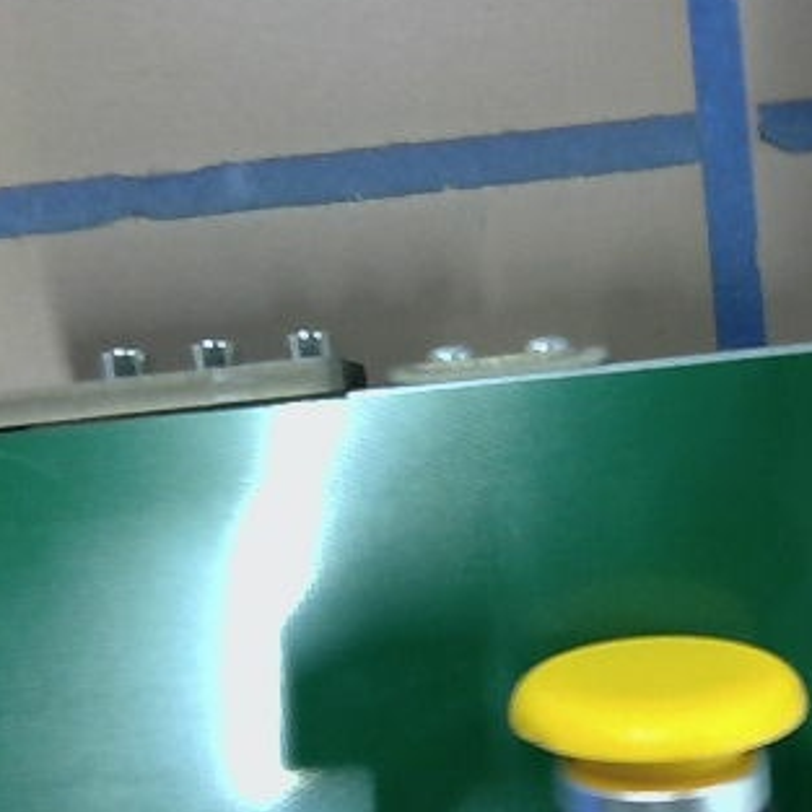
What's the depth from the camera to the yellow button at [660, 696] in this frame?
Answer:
About 17 centimetres
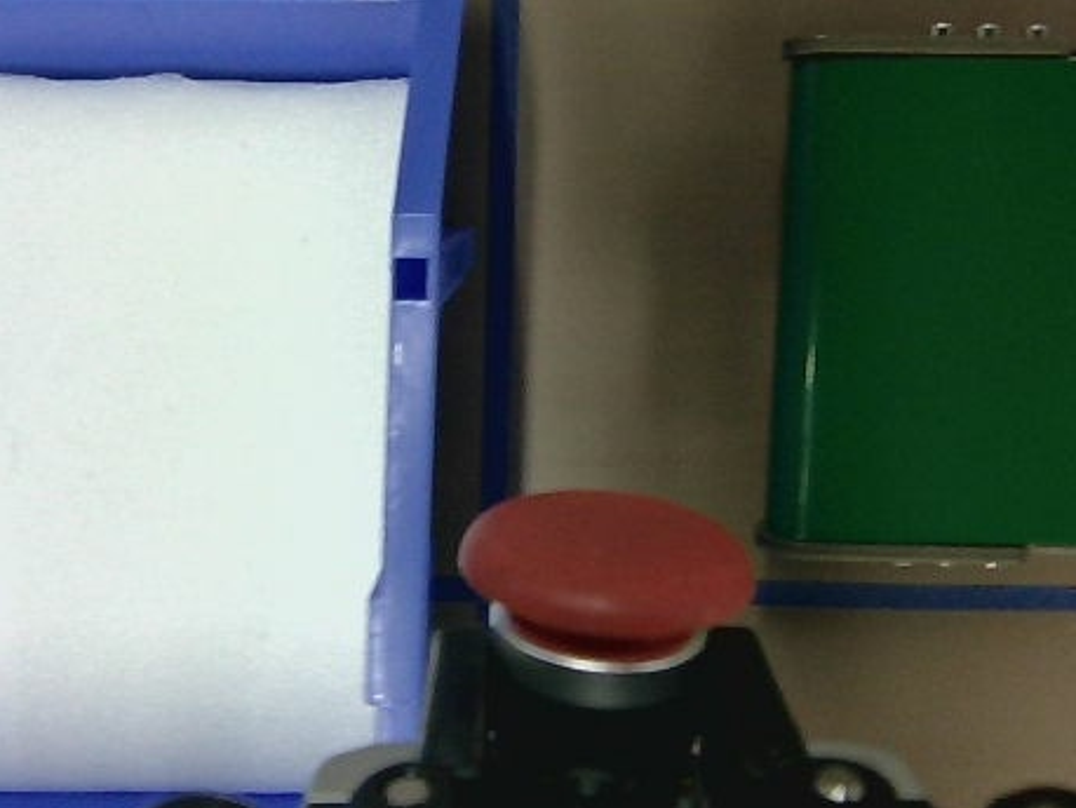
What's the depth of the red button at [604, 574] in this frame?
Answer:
About 15 centimetres
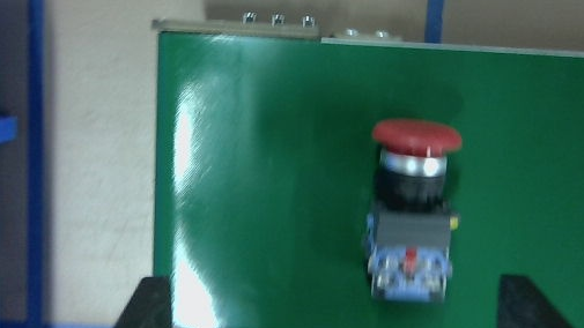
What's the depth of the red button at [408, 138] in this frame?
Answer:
About 24 centimetres
